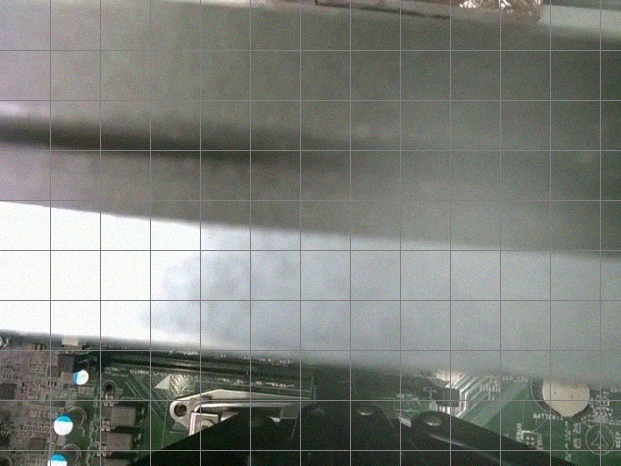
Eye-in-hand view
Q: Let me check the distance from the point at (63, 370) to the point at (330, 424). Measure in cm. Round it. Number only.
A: 12
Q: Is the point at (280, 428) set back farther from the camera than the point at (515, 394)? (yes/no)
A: No
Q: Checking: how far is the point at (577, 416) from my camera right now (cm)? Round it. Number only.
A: 16
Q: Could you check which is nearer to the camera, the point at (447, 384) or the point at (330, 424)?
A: point at (330, 424)
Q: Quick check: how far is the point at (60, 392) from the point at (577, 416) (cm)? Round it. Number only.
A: 22
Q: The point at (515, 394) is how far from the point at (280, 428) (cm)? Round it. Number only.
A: 12
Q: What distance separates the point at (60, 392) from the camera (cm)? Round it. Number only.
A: 16
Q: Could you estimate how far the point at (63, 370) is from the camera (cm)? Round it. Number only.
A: 15
